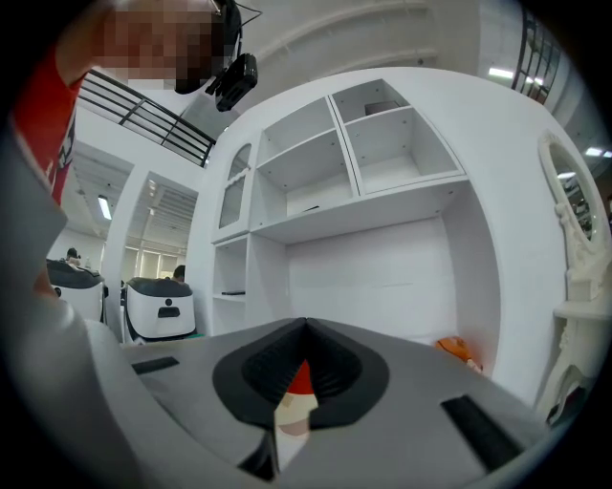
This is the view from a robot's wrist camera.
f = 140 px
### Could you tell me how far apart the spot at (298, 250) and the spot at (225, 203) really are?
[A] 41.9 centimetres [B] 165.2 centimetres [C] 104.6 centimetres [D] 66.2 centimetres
A

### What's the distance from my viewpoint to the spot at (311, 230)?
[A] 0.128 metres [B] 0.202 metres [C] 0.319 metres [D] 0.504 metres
D

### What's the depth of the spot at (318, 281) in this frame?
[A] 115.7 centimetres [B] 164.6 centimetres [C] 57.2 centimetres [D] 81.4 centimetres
C

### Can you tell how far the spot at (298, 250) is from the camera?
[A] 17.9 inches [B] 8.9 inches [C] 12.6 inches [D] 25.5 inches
D

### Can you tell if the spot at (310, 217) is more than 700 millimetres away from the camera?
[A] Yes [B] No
B

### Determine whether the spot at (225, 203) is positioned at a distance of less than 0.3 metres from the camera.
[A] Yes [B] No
B

